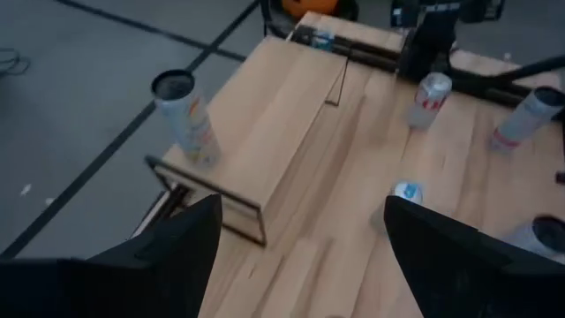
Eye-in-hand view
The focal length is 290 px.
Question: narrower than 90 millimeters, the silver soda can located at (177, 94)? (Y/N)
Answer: Y.

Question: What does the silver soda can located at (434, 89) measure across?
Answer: ~58 millimeters.

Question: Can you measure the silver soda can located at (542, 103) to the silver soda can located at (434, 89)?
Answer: ~186 millimeters.

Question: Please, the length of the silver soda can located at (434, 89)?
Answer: ~133 millimeters.

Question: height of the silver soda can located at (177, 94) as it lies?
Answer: ~301 millimeters.

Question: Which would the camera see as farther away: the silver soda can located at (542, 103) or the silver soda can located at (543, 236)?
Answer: The silver soda can located at (542, 103).

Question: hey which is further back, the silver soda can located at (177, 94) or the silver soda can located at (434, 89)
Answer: The silver soda can located at (434, 89).

